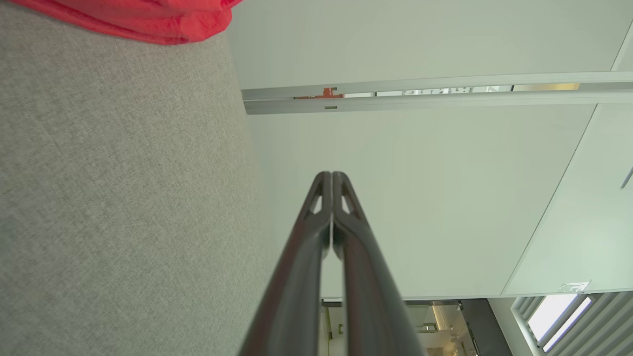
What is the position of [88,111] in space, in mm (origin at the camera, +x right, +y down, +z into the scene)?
(-133, -39, 151)

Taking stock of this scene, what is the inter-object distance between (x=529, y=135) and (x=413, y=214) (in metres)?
0.415

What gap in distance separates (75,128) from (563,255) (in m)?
1.397

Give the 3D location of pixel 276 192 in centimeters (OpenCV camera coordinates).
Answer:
(-13.9, 5.0, 92.4)

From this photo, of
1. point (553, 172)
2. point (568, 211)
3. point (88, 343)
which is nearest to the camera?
point (88, 343)

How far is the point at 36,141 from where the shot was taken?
12.5 cm

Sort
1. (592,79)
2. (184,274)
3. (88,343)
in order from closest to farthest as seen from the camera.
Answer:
(88,343)
(184,274)
(592,79)

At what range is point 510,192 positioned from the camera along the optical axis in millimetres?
826

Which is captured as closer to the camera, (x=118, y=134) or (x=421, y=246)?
(x=118, y=134)

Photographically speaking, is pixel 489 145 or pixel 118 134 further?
pixel 489 145

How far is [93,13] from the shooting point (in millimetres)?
135

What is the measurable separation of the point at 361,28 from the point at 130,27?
55.8 cm

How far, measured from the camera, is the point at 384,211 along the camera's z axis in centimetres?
93.0

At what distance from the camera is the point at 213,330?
0.285m

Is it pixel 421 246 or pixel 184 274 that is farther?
pixel 421 246

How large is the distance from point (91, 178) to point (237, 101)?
23.6cm

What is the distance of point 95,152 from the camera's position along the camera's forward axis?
6.15 inches

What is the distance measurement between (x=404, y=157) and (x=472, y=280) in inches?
27.43

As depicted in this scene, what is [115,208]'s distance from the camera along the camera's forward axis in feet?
0.557

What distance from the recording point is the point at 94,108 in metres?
0.154

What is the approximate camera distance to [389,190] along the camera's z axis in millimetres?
877

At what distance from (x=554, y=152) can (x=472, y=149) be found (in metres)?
0.236

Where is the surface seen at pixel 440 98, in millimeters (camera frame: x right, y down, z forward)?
(325, -210, 672)
